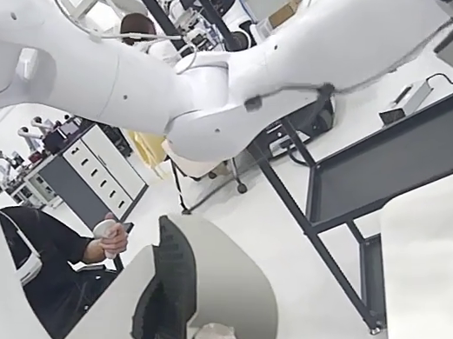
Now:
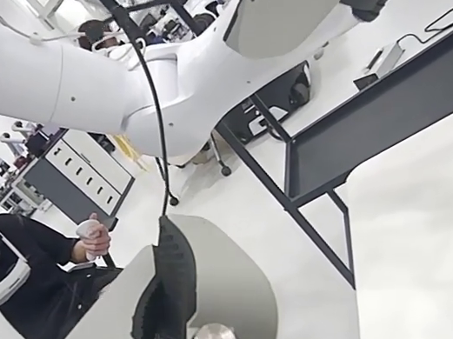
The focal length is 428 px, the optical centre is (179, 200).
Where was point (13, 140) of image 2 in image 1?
[31, 135]
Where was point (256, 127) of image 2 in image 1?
[276, 148]
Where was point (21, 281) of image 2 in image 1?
[31, 275]
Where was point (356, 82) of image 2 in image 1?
[382, 114]
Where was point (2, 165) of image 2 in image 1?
[16, 158]
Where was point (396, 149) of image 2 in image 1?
[435, 185]
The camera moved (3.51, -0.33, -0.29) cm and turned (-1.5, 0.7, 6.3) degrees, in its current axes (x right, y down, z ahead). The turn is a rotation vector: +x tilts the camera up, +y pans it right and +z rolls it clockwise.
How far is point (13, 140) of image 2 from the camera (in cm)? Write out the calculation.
Same point in image 1: (31, 135)
Lens distortion: small
Corrected for the turn = (31, 135) rotated by (1.5, -0.7, -6.3) degrees = (18, 140)
Shift in x = 18 - 13 = 5 px, too small to triangulate
Estimated depth: about 374.4 cm
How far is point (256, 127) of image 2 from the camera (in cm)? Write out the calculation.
Same point in image 1: (276, 148)
Lens distortion: small
Corrected for the turn = (276, 148) rotated by (1.5, -0.7, -6.3) degrees = (264, 127)
Shift in x = 264 - 256 = 8 px, too small to triangulate
Estimated depth: about 209.3 cm
